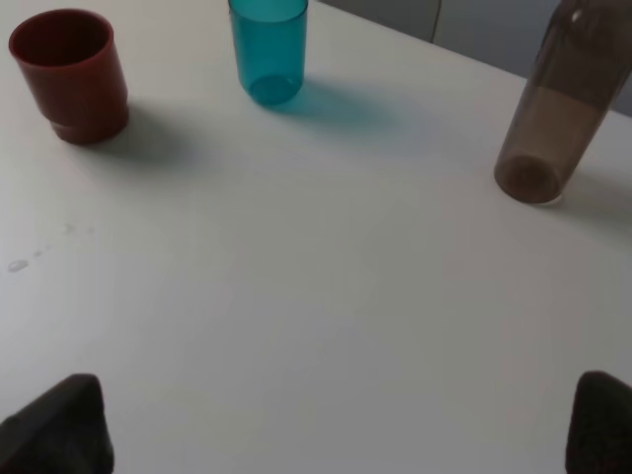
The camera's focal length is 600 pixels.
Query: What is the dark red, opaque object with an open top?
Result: A cup
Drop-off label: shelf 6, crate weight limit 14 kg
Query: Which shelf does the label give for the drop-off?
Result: The label gives shelf 6.
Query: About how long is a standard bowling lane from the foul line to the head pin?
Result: About 18 metres (60 feet)
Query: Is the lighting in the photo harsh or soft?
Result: Soft, with faint shadows
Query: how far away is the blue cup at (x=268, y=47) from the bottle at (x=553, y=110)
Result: 240 mm.
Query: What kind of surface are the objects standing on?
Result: A plain white surface
